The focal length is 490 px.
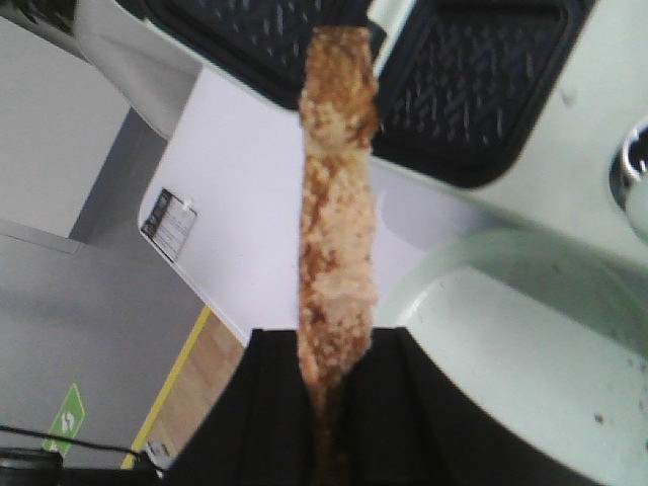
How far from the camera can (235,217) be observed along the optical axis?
51.9 cm

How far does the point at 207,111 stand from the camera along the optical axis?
62.6 centimetres

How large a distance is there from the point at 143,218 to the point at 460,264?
493mm

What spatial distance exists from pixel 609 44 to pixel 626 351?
14.5cm

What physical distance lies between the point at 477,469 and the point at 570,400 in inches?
8.60

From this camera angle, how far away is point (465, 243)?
1.031ft

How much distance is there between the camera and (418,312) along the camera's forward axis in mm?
327

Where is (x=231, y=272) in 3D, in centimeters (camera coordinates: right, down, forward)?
(-9.7, 4.1, 49.8)

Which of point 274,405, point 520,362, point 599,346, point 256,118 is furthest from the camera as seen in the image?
point 256,118

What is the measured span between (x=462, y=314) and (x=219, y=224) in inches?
12.26

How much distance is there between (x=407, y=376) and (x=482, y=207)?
22.8cm

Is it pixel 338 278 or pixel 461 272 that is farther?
pixel 461 272

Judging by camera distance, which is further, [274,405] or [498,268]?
[498,268]

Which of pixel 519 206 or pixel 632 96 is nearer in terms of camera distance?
pixel 632 96

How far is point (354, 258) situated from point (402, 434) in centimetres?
2.8

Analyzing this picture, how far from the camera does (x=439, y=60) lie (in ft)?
0.979

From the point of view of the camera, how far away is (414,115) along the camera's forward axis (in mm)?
302

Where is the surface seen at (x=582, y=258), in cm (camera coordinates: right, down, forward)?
(13.4, 1.4, 26.3)

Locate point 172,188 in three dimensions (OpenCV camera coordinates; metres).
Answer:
(-0.199, -0.056, 0.638)

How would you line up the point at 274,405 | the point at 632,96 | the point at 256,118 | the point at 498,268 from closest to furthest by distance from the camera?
the point at 274,405
the point at 632,96
the point at 498,268
the point at 256,118

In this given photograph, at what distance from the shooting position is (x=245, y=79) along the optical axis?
0.354m

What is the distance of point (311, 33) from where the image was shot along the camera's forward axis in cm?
36.5

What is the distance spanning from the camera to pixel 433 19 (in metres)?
0.309
